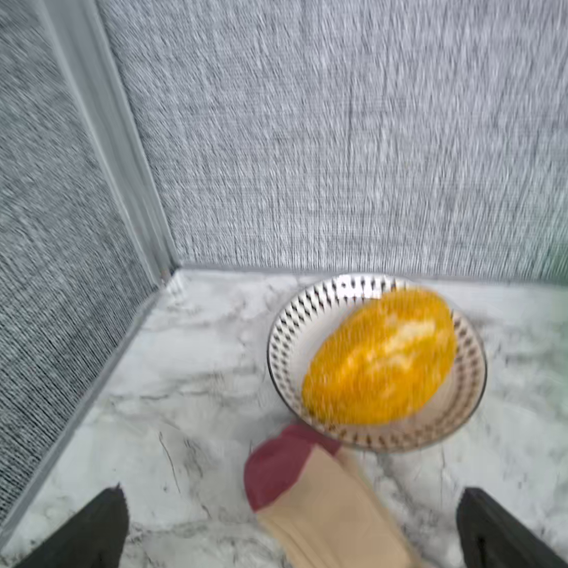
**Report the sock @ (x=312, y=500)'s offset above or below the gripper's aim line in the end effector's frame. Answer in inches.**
down 5.0 inches

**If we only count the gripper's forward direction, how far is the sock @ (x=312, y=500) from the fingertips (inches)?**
3.7 inches

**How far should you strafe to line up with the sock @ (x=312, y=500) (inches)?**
right 0.8 inches

